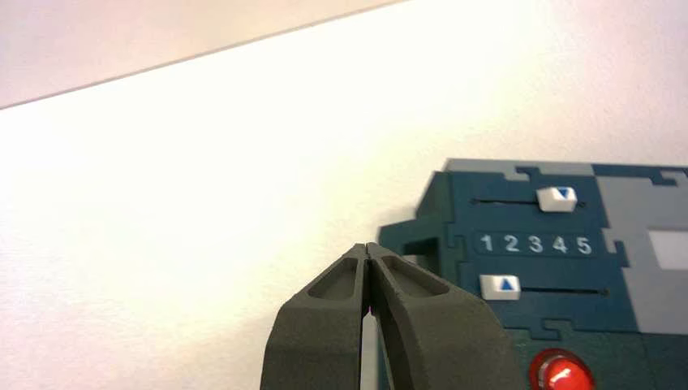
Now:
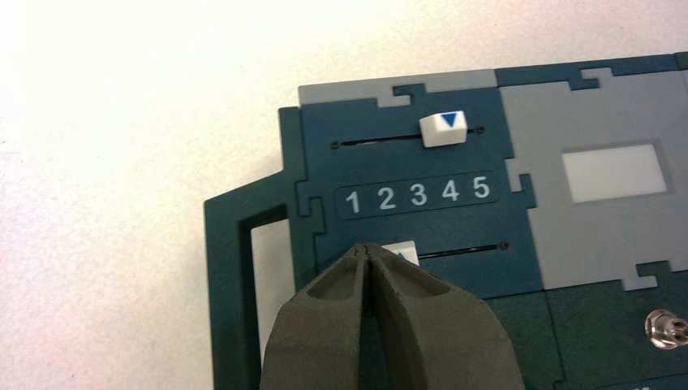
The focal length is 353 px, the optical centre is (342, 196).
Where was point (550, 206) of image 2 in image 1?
[641, 268]
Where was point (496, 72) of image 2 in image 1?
[593, 166]
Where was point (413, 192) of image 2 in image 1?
[531, 241]
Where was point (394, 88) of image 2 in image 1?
[516, 168]
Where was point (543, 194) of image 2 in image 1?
[634, 258]
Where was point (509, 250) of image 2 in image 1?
[608, 296]
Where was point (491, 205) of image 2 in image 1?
[591, 259]
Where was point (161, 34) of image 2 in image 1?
[319, 111]
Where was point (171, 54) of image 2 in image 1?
[325, 125]
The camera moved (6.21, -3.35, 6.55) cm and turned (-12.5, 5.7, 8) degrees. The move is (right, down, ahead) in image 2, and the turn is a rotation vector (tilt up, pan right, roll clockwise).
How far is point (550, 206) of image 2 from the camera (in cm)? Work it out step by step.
Same point in image 1: (641, 268)
Lens distortion: small
Corrected for the turn = (641, 268) rotated by (12.5, -5.7, -8) degrees = (585, 151)
Disparity in y = 151 - 206 = -55 px
Pixels from centre = 151 - 196 = -45 px
Depth = (focal length * move down - pixels from centre * move ahead) / disparity = (353 * (-3.35) - (-45) * 6.55) / (-55) = (-1182.55 - (-294.75)) / (-55) = -887.8 / (-55) = 16.1 cm
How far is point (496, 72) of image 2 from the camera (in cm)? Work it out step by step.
Same point in image 1: (593, 166)
Lens distortion: small
Corrected for the turn = (593, 166) rotated by (12.5, -5.7, -8) degrees = (543, 58)
Disparity in x = 543 - 496 = 47 px
Pixels from centre = 543 - 342 = 201 px
Depth = (focal length * move right - pixels from centre * move ahead) / disparity = (353 * 6.21 - 201 * 6.55) / 47 = (2192.13 - 1316.55) / 47 = 875.58 / 47 = 18.6 cm
